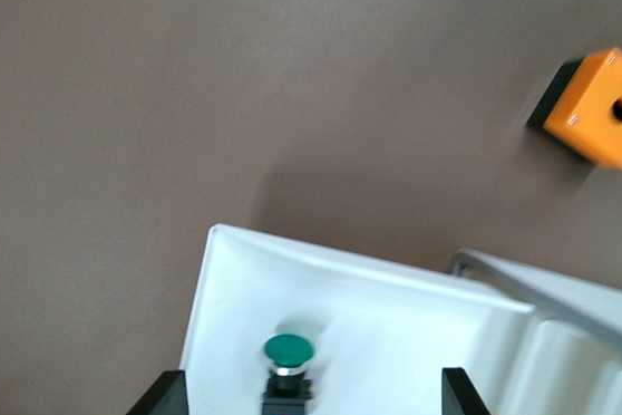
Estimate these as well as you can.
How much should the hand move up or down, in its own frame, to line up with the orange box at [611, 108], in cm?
Move the gripper 13.0cm up.
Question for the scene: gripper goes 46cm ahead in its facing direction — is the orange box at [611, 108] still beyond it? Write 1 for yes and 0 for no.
0
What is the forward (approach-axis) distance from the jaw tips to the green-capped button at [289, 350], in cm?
15.8cm from the fingertips.
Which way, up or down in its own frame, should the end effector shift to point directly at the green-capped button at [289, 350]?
It's down.
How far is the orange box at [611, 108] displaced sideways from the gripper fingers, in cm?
About 24.4cm right.
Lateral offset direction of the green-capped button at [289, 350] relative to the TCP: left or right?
Left, that's it.
